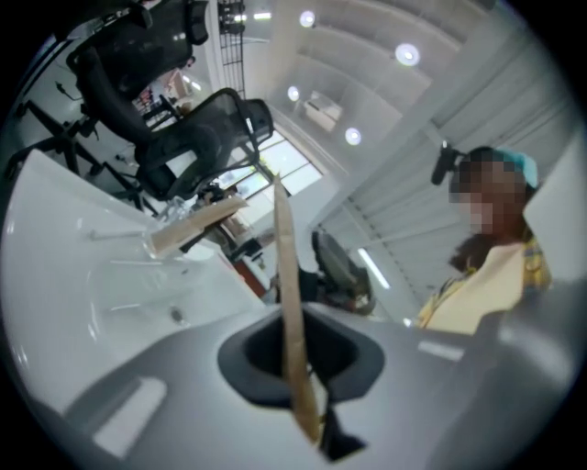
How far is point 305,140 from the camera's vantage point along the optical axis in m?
4.708

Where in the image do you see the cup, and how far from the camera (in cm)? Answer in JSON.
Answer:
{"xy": [174, 210], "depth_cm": 18.8}

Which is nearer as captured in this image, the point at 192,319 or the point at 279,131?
the point at 192,319

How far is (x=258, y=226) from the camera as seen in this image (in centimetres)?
396.5

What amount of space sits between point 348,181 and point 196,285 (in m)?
2.308

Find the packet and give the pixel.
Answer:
(286, 302)

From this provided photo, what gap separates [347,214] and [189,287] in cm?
271.4

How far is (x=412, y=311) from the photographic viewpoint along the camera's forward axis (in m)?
2.488

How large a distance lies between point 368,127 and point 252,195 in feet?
13.684

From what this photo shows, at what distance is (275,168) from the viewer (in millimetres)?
4623

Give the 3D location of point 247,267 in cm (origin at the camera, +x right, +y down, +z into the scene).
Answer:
(-44.3, 30.5, 122.8)

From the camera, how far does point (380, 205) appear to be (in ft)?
6.800

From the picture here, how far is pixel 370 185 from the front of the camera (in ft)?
6.562

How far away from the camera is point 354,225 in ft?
9.419

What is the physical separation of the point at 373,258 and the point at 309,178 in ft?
11.370

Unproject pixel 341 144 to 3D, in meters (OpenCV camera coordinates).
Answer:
(1.675, -3.240, 4.299)

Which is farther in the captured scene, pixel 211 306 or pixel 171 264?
pixel 211 306

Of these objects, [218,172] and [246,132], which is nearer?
[246,132]

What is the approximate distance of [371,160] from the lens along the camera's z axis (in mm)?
1530
